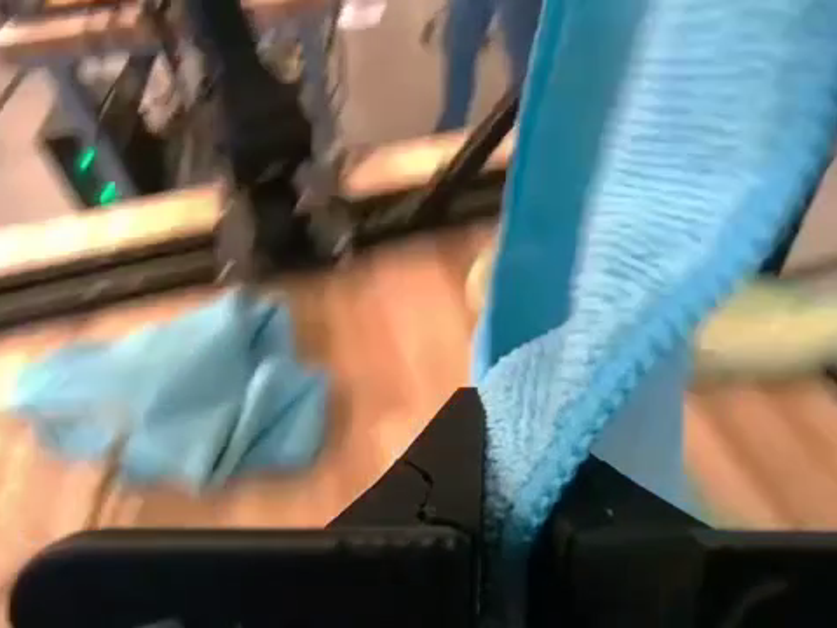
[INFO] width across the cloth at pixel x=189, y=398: 189 mm.
